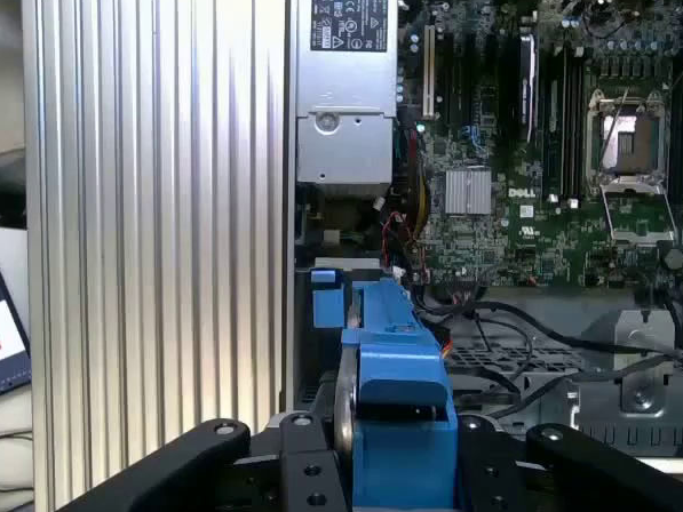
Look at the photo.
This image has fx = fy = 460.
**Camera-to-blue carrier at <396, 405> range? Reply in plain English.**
Depth: 0.105m.

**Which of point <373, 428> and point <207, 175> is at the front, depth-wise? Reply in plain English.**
It's point <373, 428>.

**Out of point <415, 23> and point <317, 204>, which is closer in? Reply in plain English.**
It looks like point <317, 204> is nearer.

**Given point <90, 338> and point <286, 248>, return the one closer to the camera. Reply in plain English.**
That would be point <286, 248>.

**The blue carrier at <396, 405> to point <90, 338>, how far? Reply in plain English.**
I get 0.460m.

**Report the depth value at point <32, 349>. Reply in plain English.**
Close to 0.473m.

